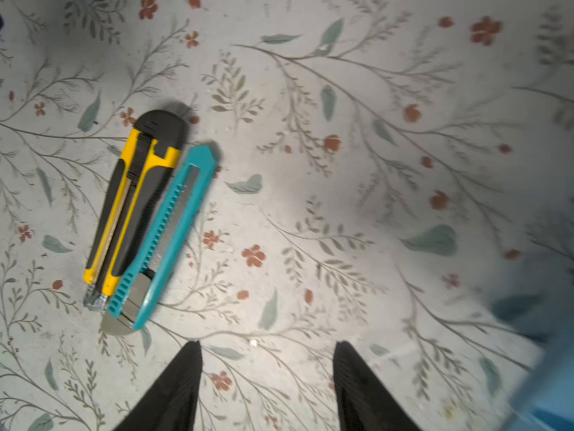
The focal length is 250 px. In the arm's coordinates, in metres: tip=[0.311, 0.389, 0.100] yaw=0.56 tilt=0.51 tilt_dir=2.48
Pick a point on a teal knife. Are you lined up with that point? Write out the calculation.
Teal knife: pixel (165, 236)
Spot straight below the gripper: (288, 289)
Gap right in the image: about -0.093 m
Gap up in the image: about 0.036 m
Image right, in the arm's axes = (cos(yaw), sin(yaw)) = (cos(0.56), sin(0.56)) = (0.847, 0.531)
Image up, in the arm's axes = (-sin(yaw), cos(yaw)) = (-0.531, 0.847)
Move = gap right * image right + gap up * image up = -0.093 * (0.847, 0.531) + 0.036 * (-0.531, 0.847) = (-0.098, -0.019) m
Target = tip + move = (0.311, 0.389) + (-0.098, -0.019) = (0.213, 0.370) m
Length of the move = sqrt((-0.098)^2 + (-0.019)^2) = 0.100 m
Lined up (within 0.02 m)? 0.100 >= 0.02, so no
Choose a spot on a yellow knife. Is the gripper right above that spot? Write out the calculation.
Yellow knife: pixel (136, 202)
Spot straight below the gripper: (288, 289)
Gap right in the image: about -0.110 m
Gap up in the image: about 0.061 m
Image right, in the arm's axes = (cos(yaw), sin(yaw)) = (cos(0.56), sin(0.56)) = (0.847, 0.531)
Image up, in the arm's axes = (-sin(yaw), cos(yaw)) = (-0.531, 0.847)
Move = gap right * image right + gap up * image up = -0.110 * (0.847, 0.531) + 0.061 * (-0.531, 0.847) = (-0.126, -0.007) m
Target = tip + move = (0.311, 0.389) + (-0.126, -0.007) = (0.185, 0.382) m
Length of the move = sqrt((-0.126)^2 + (-0.007)^2) = 0.126 m
Lined up (within 0.02 m)? 0.126 >= 0.02, so no
